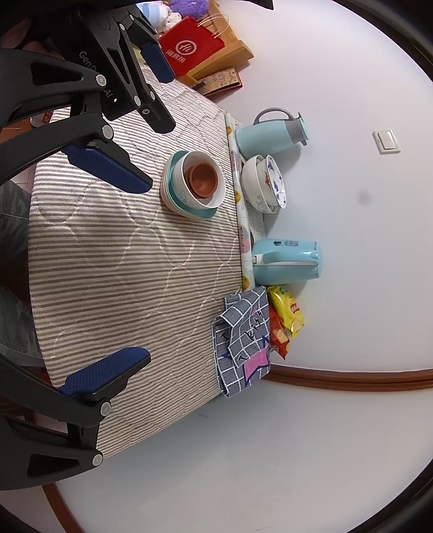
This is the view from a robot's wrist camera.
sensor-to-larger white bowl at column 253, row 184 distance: 53.4 centimeters
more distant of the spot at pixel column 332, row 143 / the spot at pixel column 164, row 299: the spot at pixel column 332, row 143
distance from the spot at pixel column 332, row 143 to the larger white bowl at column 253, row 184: 37.5 centimeters
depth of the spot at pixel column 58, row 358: 22.2 centimeters
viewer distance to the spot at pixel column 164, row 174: 35.3 centimeters
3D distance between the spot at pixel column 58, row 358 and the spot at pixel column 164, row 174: 36.5 centimeters
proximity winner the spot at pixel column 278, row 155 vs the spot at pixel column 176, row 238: the spot at pixel column 176, row 238
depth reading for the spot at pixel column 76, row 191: 25.3 centimeters
